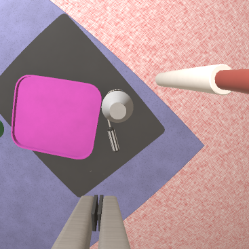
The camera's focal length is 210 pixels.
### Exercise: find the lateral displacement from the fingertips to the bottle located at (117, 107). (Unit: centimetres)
right: 1.1

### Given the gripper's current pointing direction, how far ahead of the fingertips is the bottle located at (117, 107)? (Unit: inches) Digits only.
11.3

